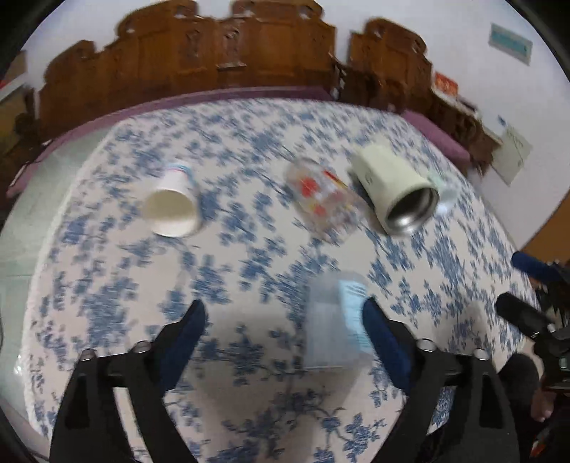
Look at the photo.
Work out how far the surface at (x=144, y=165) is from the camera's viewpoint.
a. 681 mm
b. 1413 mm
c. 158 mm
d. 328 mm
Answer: d. 328 mm
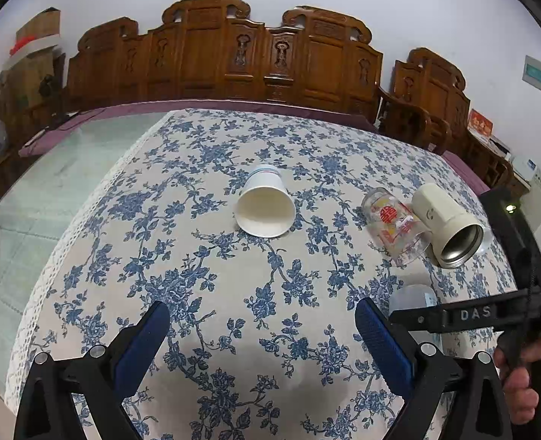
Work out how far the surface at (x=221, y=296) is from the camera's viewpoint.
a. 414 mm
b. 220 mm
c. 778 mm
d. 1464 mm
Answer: b. 220 mm
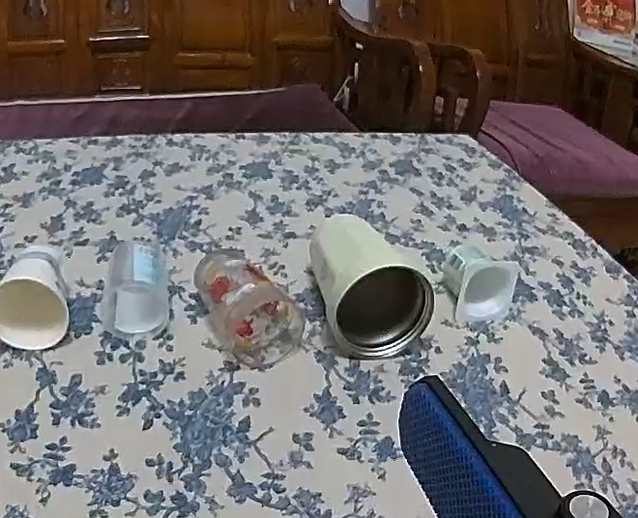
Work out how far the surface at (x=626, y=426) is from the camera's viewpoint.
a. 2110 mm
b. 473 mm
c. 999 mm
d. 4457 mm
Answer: b. 473 mm
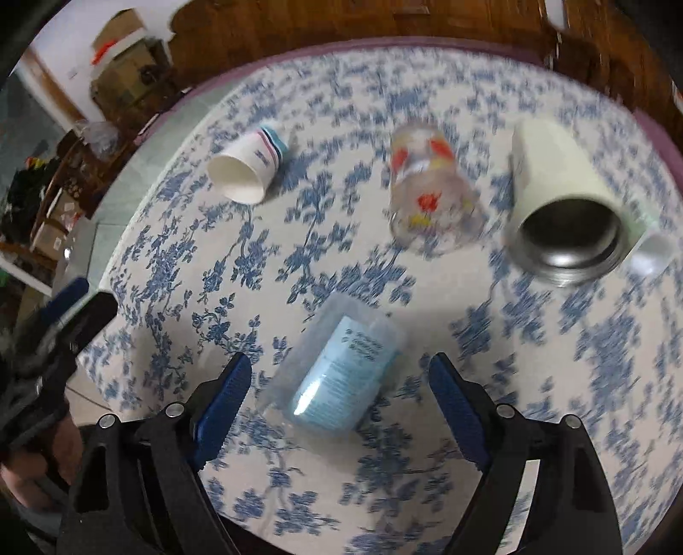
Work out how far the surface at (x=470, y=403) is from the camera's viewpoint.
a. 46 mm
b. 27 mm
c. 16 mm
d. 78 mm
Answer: d. 78 mm
